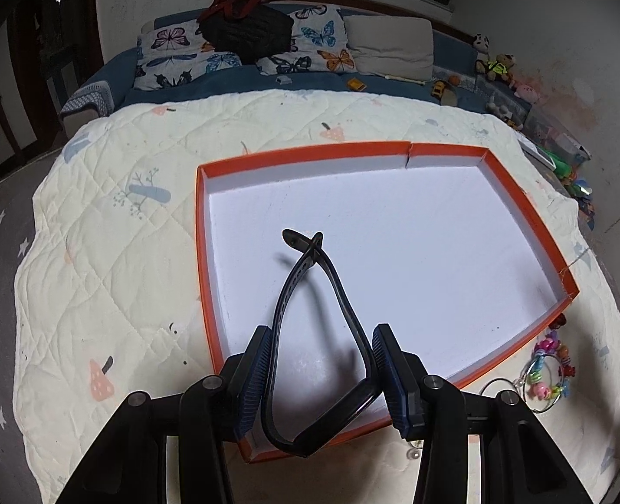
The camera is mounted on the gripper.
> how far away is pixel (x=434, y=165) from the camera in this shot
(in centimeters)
28.0 centimetres
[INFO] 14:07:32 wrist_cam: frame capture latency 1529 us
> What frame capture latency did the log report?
The log reported a frame capture latency of 1529 us.
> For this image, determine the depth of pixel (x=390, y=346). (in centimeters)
9.5 centimetres
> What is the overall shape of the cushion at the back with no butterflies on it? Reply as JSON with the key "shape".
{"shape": "square"}
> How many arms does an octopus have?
An octopus has eight arms.
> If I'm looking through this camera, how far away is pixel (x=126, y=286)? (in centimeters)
17.7 centimetres
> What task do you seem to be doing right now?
I seem to be handling a black, strap-like loop over a shallow box with an orange rim.
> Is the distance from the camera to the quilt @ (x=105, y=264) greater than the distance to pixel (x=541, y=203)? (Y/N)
N
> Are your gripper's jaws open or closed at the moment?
Open, with a gap between them
